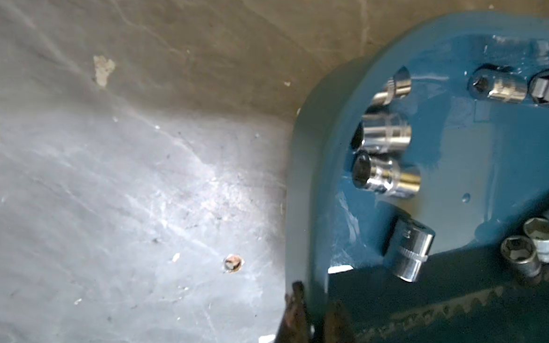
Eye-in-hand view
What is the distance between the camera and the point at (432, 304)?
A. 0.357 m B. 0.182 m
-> B. 0.182 m
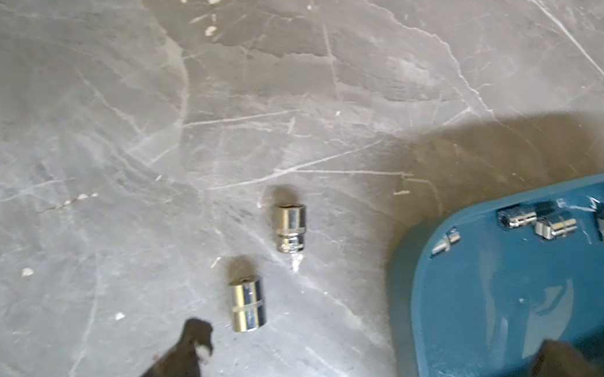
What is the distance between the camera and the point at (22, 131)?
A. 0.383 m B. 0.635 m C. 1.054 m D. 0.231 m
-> D. 0.231 m
